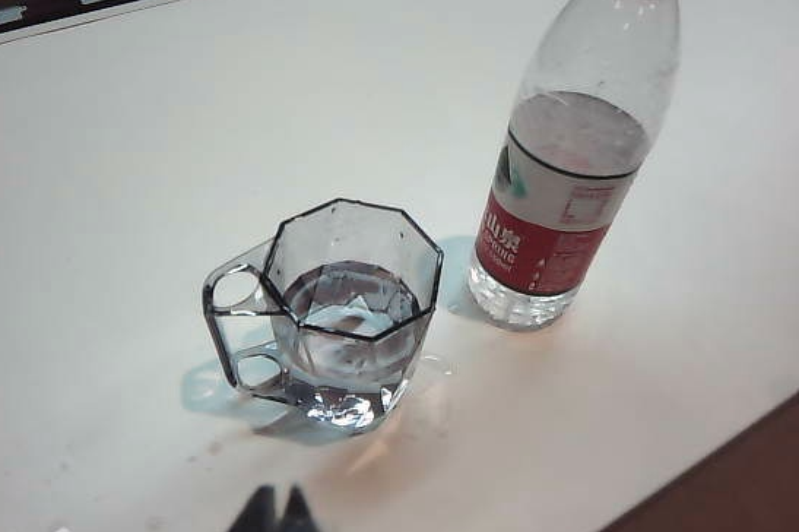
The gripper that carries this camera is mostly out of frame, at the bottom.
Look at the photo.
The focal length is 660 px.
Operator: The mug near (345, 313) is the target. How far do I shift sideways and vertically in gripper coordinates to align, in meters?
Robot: 0.008 m right, 0.129 m down
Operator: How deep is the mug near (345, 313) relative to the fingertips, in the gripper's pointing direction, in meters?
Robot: 0.236 m
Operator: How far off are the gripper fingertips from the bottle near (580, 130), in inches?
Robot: 9.8 in
